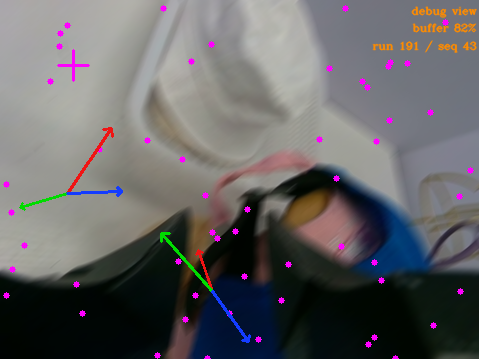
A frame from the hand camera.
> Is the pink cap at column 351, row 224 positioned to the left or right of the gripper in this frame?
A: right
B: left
A: right
